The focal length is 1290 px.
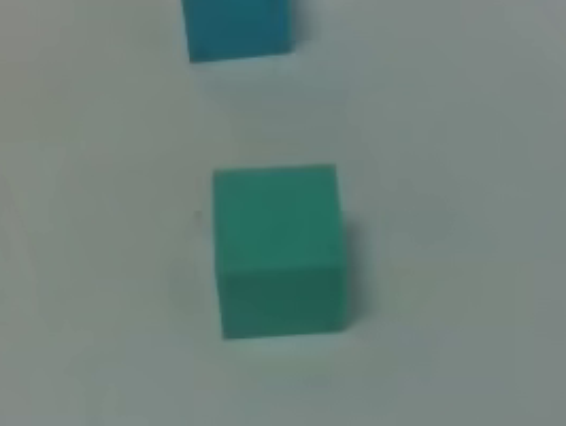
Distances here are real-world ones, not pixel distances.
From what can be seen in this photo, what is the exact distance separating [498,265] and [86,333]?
5.59 inches

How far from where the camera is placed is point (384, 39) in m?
0.519

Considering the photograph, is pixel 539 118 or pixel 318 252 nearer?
pixel 318 252

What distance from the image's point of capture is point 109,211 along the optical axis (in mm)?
460

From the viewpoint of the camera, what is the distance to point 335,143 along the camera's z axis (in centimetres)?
48.2

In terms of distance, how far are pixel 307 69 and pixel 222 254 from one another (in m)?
0.130

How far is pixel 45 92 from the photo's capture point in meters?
0.499

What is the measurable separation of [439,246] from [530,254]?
0.103ft

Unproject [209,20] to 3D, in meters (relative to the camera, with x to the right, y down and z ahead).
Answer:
(-0.028, -0.073, 0.493)

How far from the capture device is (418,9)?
0.530 m

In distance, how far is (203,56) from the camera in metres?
0.509

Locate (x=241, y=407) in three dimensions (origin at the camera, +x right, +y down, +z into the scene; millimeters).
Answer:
(-13, 62, 408)

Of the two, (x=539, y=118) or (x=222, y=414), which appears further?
(x=539, y=118)

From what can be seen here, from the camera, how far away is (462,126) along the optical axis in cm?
48.7

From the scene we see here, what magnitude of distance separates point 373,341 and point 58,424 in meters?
0.105

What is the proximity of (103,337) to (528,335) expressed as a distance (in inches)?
5.51

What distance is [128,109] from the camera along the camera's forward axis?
493 millimetres

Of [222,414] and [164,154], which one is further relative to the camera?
[164,154]

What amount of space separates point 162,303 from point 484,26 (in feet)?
0.601

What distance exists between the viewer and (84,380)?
0.415m

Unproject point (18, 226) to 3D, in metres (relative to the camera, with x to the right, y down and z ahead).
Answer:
(-0.093, 0.005, 0.456)
